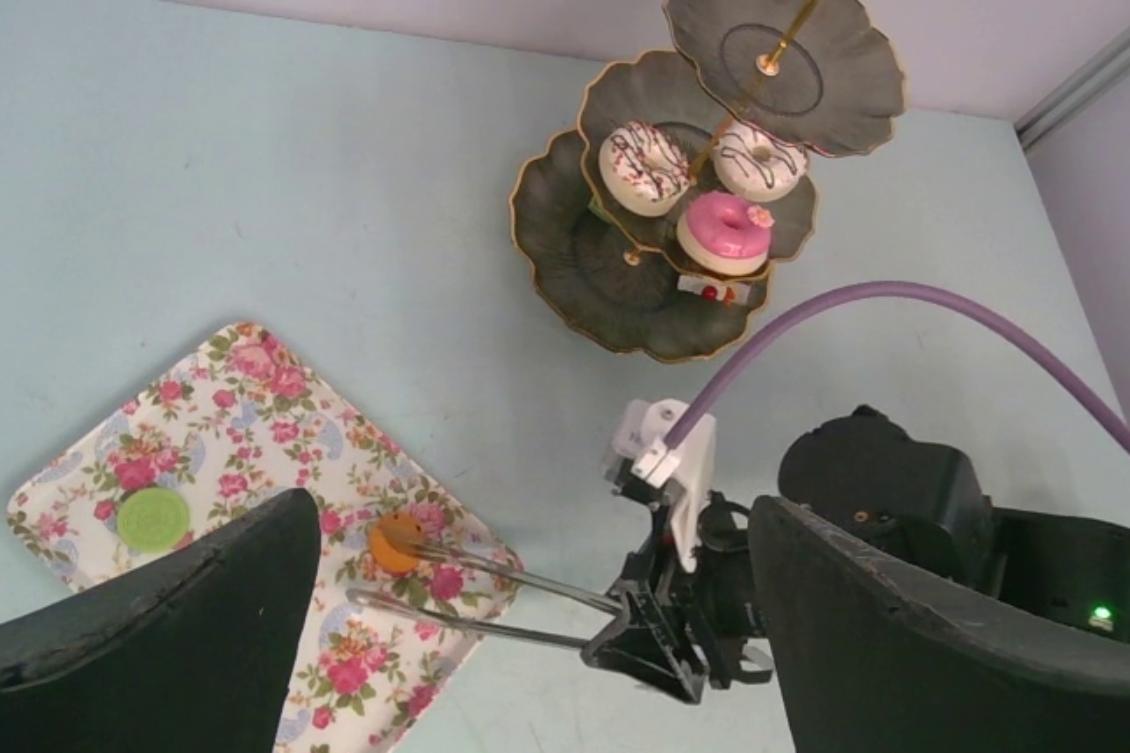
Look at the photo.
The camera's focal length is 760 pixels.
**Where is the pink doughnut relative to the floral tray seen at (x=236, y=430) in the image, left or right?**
right

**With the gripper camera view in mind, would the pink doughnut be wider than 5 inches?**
no

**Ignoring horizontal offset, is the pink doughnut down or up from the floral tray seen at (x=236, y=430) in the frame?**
up

